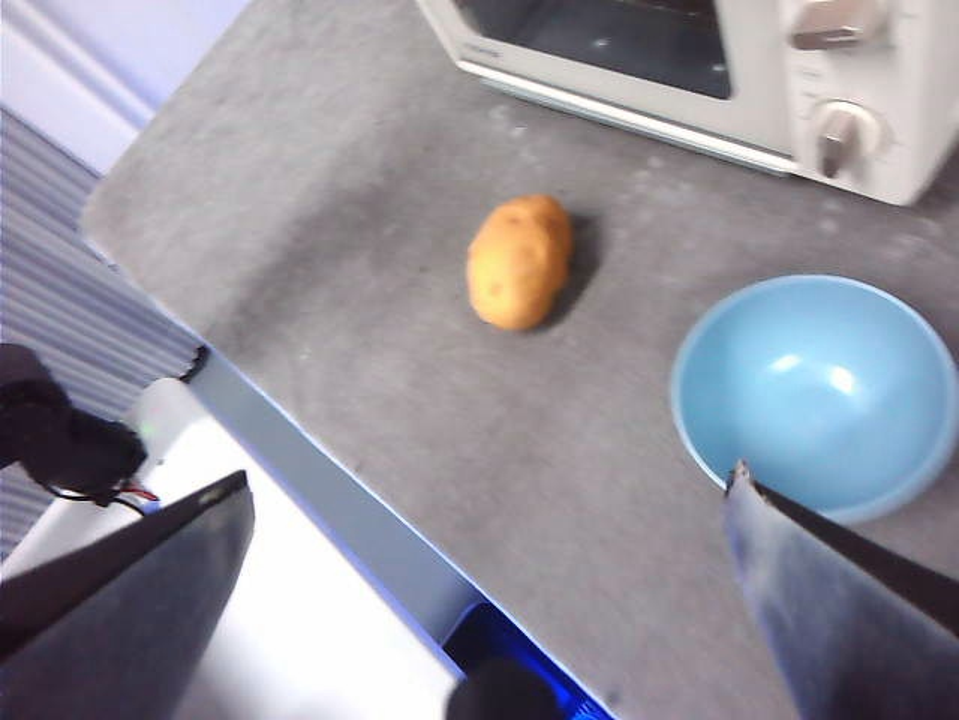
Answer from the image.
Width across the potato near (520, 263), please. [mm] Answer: Approximately 68mm
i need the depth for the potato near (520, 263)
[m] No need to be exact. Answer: Approximately 0.42m
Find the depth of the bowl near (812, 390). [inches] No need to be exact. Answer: Approximately 15in
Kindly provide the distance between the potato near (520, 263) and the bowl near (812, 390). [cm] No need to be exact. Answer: Approximately 18cm
